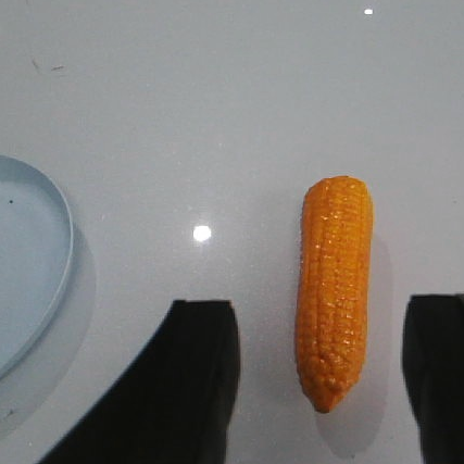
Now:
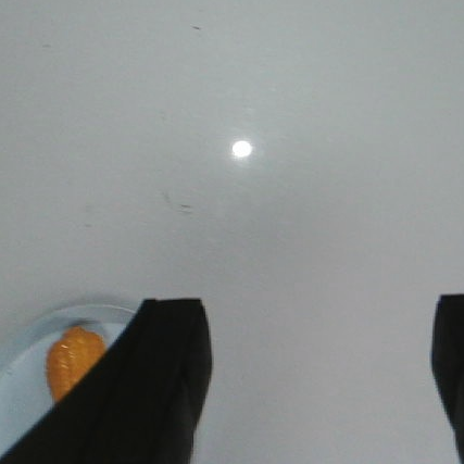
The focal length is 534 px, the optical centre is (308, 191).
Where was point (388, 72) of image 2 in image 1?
out of view
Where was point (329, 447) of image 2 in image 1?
[247, 245]
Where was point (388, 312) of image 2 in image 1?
[298, 111]
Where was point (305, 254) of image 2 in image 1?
[196, 81]
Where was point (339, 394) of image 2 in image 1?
[252, 194]
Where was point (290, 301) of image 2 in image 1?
[183, 123]
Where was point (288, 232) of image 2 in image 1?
[173, 66]
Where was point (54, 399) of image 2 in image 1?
out of view
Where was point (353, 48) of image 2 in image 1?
out of view
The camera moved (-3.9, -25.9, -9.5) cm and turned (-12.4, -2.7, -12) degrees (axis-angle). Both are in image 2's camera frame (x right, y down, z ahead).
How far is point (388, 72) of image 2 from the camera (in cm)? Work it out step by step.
Match in image 1: out of view, so can't triangulate
Depth: about 59.0 cm
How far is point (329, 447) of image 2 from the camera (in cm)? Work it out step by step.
Match in image 1: (247, 245)
Lens distortion: small
Corrected for the turn = (247, 245) rotated by (12.4, 2.7, 12) degrees = (274, 119)
Parallax in y = 119 - 447 = -328 px
Pixels from centre = 119 - 191 = -72 px
Depth = (focal length * move down - pixels from centre * move ahead) / parallax = (534 * (-25.9) - (-72) * (-9.5)) / (-328) = (-13830.6 - 684) / (-328) = -14514.6 / (-328) = 44.3 cm
